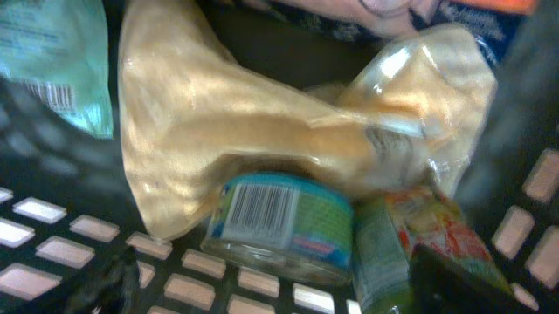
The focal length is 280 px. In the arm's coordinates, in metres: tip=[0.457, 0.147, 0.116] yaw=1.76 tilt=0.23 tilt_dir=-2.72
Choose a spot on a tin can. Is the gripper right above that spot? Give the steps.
Tin can: at (279, 224)
Where the gripper would land: (280, 221)
Offset right in the image ≈ 0.000 m
Offset up in the image ≈ -0.001 m
Image right, in the arm's axes = (cos(yaw), sin(yaw)) = (cos(1.76), sin(1.76)) = (-0.188, 0.982)
Image up, in the arm's axes = (-sin(yaw), cos(yaw)) = (-0.982, -0.188)
Move = offset right × image right + offset up × image up = 0.000 × (-0.188, 0.982) + (-0.001) × (-0.982, -0.188) = (0.001, 0.000) m
New position = tip + move = (0.457, 0.147) + (0.001, 0.000) = (0.458, 0.147) m
Length of the move = √(0.001² + 0.000²) = 0.001 m
Lined up (within 0.02 m)? 0.001 < 0.02, so yes
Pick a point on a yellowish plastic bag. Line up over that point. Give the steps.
Yellowish plastic bag: at (218, 131)
Where the gripper would land: (280, 221)
Offset right in the image ≈ -0.032 m
Offset up in the image ≈ 0.037 m
Image right, in the arm's axes = (cos(yaw), sin(yaw)) = (cos(1.76), sin(1.76)) = (-0.188, 0.982)
Image up, in the arm's axes = (-sin(yaw), cos(yaw)) = (-0.982, -0.188)
Move = offset right × image right + offset up × image up = -0.032 × (-0.188, 0.982) + 0.037 × (-0.982, -0.188) = (-0.030, -0.038) m
New position = tip + move = (0.457, 0.147) + (-0.030, -0.038) = (0.427, 0.109) m
Length of the move = √((-0.030)² + (-0.038)²) = 0.048 m
Lined up already (within 0.02 m)? 0.048 ≥ 0.02, so no
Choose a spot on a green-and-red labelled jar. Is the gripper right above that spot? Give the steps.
Green-and-red labelled jar: at (410, 240)
Where the gripper would land: (280, 221)
Offset right in the image ≈ 0.059 m
Offset up in the image ≈ -0.009 m
Image right, in the arm's axes = (cos(yaw), sin(yaw)) = (cos(1.76), sin(1.76)) = (-0.188, 0.982)
Image up, in the arm's axes = (-sin(yaw), cos(yaw)) = (-0.982, -0.188)
Move = offset right × image right + offset up × image up = 0.059 × (-0.188, 0.982) + (-0.009) × (-0.982, -0.188) = (-0.002, 0.060) m
New position = tip + move = (0.457, 0.147) + (-0.002, 0.060) = (0.455, 0.207) m
Length of the move = √((-0.002)² + 0.060²) = 0.060 m
Lined up (within 0.02 m)? 0.060 ≥ 0.02, so no
